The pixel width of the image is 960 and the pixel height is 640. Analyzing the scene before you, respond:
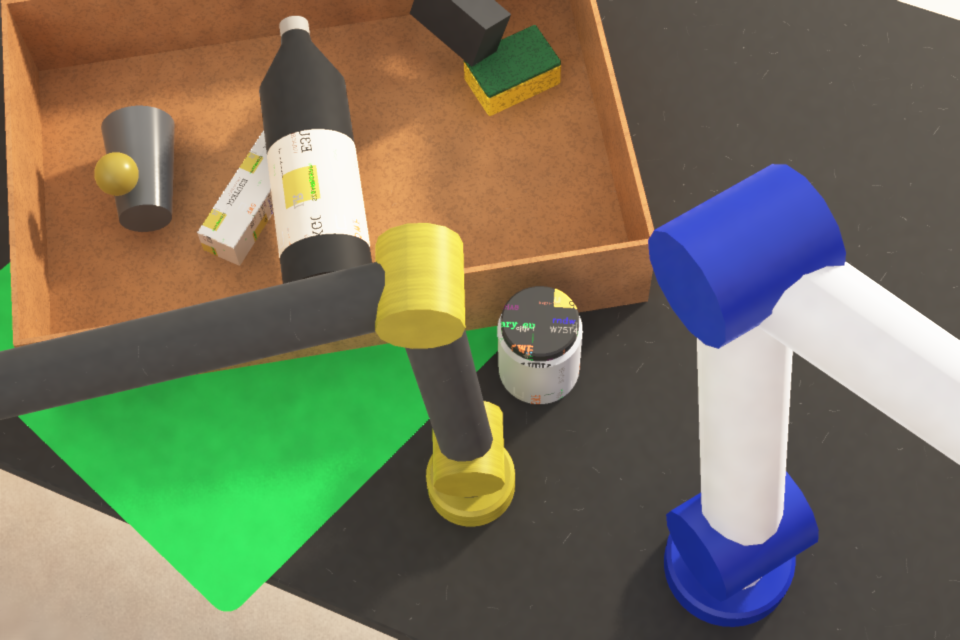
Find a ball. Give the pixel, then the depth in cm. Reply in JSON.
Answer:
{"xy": [116, 174], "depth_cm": 149.6}

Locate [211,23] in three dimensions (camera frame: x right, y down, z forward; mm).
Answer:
(-290, -320, 1657)

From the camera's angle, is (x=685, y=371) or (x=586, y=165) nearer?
(x=685, y=371)

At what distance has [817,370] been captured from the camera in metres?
1.50

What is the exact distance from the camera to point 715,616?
1.36 meters

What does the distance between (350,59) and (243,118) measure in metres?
0.14

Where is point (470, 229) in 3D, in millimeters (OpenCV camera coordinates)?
(-10, -93, 1577)

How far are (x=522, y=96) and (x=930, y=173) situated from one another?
17.10 inches

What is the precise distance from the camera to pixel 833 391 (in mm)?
1490

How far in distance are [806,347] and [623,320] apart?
0.53 meters

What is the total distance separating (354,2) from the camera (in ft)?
5.47

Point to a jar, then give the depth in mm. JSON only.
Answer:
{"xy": [539, 345], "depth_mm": 1398}

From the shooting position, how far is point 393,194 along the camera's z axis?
5.243ft

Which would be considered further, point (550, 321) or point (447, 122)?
point (447, 122)

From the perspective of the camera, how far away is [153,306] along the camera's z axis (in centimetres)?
154.6

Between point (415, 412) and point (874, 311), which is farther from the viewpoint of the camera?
point (415, 412)

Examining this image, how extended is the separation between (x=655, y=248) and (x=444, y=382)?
236 mm

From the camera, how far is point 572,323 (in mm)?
1407

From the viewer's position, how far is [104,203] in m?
1.60
